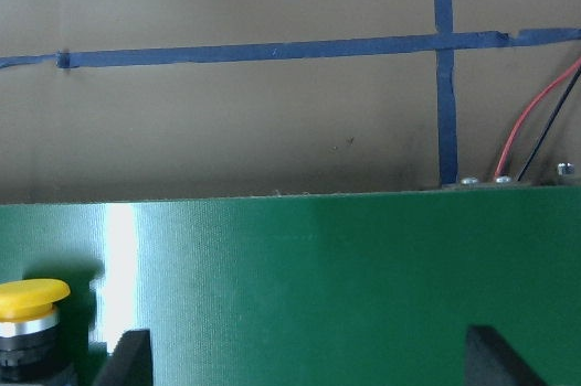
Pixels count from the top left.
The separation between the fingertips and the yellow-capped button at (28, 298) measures 14 cm.
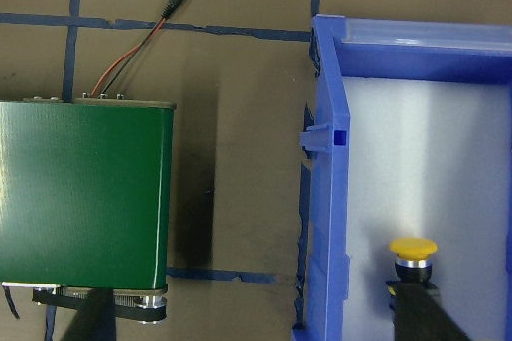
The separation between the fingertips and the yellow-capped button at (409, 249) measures 28 cm.
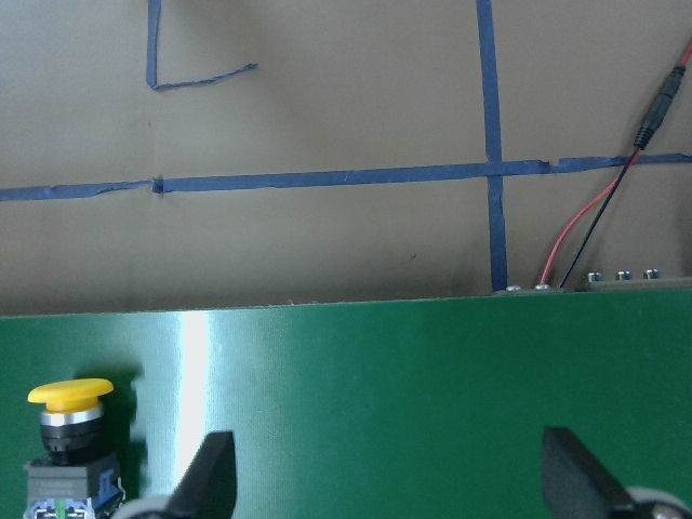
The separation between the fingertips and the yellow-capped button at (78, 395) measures 19 cm.
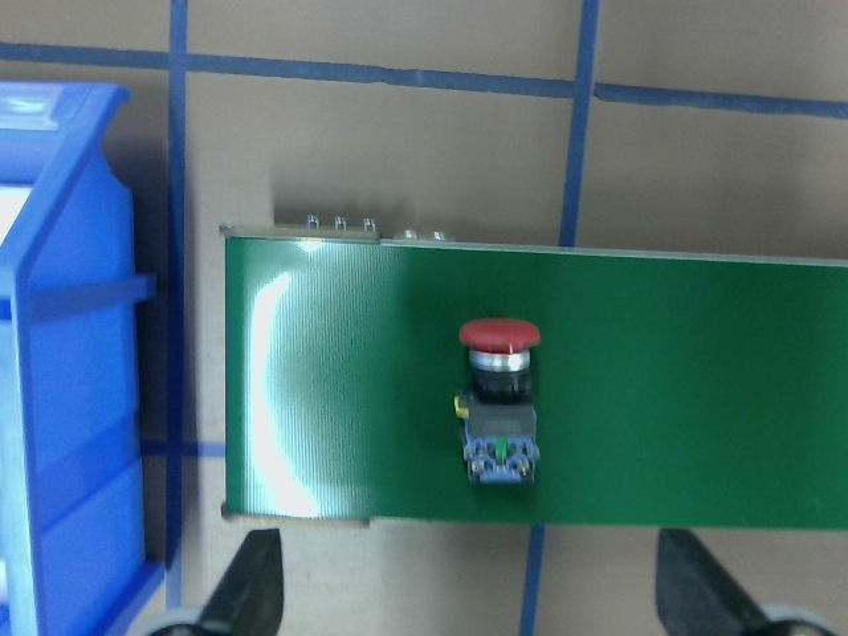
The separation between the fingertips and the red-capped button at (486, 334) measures 16 cm.
